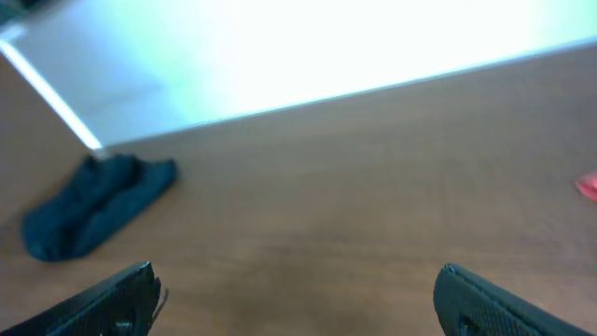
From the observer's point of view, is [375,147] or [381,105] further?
[381,105]

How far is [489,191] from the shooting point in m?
0.31

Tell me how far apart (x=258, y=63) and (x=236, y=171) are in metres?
0.26

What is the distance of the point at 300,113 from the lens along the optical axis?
630mm

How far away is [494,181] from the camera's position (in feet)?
1.04

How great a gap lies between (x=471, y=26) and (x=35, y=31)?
997mm

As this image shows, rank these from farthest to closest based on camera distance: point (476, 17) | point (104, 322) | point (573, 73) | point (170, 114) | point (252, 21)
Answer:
point (170, 114) → point (252, 21) → point (476, 17) → point (573, 73) → point (104, 322)

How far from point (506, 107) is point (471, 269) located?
0.860 feet

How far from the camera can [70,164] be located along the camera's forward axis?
0.93m

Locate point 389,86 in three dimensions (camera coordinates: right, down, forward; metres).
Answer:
(0.180, -0.155, 0.580)

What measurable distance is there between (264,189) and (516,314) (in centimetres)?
40.9

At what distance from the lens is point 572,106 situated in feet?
1.19

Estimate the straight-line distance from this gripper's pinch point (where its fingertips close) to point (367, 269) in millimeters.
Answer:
219

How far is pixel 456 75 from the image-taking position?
1.712 feet

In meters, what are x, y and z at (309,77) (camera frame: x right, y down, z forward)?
(0.028, -0.189, 0.634)

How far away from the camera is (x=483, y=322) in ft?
0.24

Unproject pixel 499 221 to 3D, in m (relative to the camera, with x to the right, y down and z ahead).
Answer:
(0.191, 0.051, 0.281)

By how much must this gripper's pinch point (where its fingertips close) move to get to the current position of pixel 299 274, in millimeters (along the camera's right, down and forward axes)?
(4, 77, 221)

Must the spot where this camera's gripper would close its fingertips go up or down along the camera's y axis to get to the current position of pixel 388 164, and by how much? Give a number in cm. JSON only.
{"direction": "up", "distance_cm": 3.8}

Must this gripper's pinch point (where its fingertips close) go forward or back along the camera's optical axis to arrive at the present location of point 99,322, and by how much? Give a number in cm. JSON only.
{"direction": "back", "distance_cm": 2.7}

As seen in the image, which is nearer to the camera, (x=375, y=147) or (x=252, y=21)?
(x=375, y=147)

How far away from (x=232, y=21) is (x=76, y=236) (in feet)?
1.58

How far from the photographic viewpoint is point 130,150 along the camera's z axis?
0.85 metres

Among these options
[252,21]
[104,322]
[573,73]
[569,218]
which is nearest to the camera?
[104,322]

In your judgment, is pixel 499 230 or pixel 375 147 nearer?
pixel 499 230

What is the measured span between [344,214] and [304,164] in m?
0.14

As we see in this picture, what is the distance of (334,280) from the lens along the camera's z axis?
0.30m
